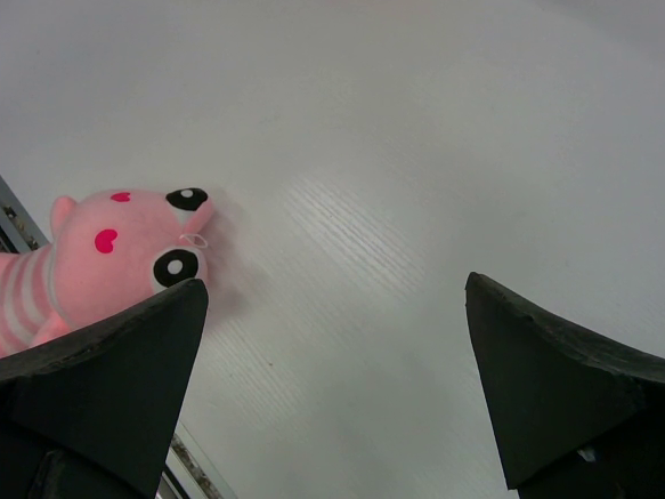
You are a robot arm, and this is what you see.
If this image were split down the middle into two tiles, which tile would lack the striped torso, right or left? Right.
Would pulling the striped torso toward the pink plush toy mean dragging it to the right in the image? Yes.
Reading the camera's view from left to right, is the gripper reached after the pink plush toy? Yes.
